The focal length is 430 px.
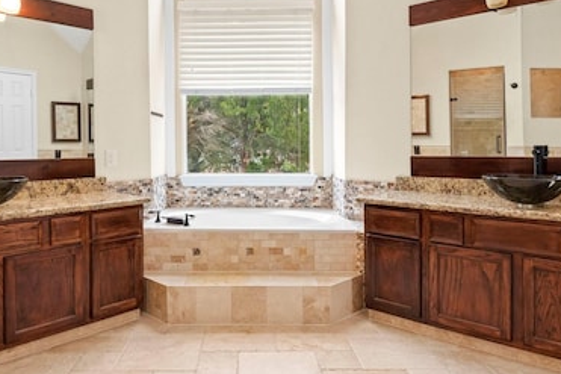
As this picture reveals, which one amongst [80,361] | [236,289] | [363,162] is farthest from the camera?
[363,162]

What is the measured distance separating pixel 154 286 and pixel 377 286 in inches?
60.3

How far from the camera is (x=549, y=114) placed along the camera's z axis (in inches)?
118

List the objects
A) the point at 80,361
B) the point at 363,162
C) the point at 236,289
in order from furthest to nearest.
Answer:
the point at 363,162 > the point at 236,289 > the point at 80,361

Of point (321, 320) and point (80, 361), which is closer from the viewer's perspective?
point (80, 361)

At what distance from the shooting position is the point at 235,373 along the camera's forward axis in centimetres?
245

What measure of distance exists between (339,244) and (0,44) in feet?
9.22

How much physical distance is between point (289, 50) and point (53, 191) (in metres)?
2.46

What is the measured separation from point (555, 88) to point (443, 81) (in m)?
0.70

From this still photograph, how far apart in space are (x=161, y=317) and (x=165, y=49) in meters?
2.41

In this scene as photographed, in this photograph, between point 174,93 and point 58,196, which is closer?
point 58,196

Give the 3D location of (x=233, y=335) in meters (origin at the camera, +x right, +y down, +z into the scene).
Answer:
(-0.31, 0.93, 2.90)

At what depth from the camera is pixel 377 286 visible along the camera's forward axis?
3.14 meters

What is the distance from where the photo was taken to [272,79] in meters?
4.17

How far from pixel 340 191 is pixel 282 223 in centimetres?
72

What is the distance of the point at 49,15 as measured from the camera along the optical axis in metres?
3.00

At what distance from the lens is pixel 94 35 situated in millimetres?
3265

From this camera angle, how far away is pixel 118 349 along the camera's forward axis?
8.85ft

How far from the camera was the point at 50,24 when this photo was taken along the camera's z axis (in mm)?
3028

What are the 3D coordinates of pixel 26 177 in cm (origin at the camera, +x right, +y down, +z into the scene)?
(-168, -6, 274)

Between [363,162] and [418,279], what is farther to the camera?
[363,162]

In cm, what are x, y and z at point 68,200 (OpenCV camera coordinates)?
(-146, 9, 290)

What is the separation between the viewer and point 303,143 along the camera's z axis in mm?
4343
